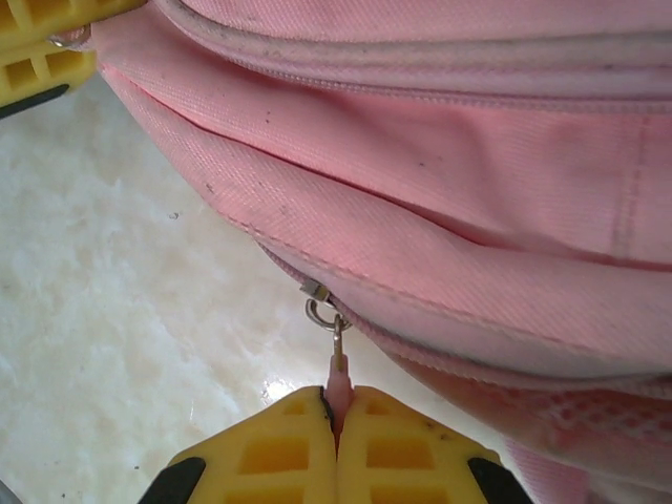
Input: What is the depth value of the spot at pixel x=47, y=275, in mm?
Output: 230 mm.
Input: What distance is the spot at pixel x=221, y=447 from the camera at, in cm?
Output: 6.7 cm.
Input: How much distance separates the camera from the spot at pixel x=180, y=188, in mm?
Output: 198 mm.
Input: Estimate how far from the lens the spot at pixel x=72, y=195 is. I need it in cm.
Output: 22.9 cm.
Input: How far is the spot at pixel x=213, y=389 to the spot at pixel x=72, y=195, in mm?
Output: 141 mm.
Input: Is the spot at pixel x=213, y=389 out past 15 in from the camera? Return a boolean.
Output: False
